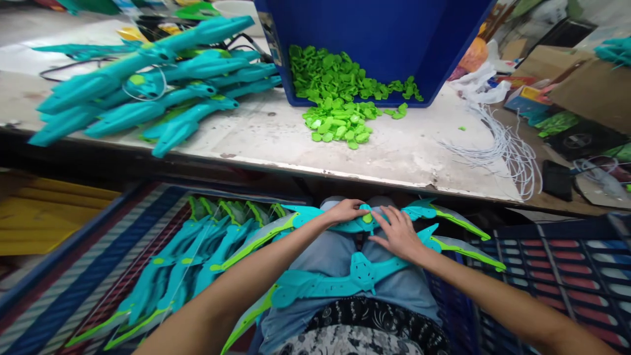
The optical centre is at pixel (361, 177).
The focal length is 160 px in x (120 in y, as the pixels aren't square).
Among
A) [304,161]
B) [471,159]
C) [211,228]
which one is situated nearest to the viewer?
[304,161]

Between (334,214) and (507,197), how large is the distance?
0.43 metres

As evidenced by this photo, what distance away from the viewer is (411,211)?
42.1 centimetres

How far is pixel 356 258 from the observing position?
0.35 m

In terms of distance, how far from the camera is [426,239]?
0.38 m

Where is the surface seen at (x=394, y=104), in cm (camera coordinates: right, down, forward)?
(11.2, -32.3, 52.3)

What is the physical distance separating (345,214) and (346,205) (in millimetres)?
25

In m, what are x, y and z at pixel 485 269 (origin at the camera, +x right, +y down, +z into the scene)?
(0.400, 0.390, 0.503)

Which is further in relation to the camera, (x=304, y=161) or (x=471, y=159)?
(x=471, y=159)

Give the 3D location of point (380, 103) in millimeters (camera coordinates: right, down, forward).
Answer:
(63, -323, 517)

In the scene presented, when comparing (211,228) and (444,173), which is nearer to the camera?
(444,173)

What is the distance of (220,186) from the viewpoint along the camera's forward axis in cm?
66.7

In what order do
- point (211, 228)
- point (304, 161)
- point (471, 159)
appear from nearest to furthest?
point (304, 161) < point (471, 159) < point (211, 228)

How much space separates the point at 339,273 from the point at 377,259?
96mm

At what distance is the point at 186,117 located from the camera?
0.35m

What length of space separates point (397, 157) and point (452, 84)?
0.59 meters

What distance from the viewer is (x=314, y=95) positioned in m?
0.46

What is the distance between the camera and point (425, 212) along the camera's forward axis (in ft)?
1.39

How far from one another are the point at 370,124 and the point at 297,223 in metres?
0.41

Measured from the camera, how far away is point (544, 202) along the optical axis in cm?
40.2

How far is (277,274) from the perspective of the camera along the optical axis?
0.25 meters

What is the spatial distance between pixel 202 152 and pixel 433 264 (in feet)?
1.87

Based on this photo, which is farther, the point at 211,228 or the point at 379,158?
the point at 211,228
